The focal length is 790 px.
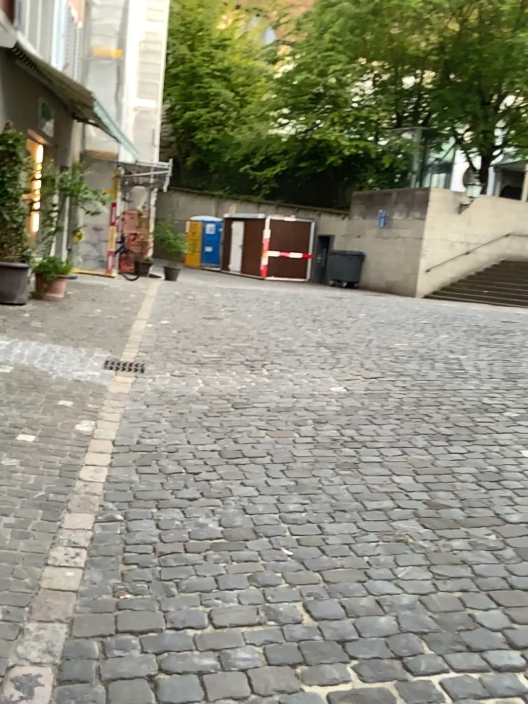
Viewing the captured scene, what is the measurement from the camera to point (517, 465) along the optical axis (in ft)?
16.0

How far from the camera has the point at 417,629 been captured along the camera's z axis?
2862 mm

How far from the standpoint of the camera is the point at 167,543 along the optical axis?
136 inches

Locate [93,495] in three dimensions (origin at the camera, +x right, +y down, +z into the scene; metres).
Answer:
(-0.85, 0.72, 3.90)

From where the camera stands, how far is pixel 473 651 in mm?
2731

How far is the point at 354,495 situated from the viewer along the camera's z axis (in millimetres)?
4191

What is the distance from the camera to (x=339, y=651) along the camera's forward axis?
2.68 metres

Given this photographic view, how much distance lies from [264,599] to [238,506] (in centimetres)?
95

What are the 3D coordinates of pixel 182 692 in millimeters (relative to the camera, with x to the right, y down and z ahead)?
(-251, 1055, 2414)

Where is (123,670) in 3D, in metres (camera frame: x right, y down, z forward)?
(-0.45, 1.03, 2.51)

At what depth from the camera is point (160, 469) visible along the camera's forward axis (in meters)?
4.41

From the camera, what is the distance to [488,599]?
10.2 ft

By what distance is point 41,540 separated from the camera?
3.34 meters
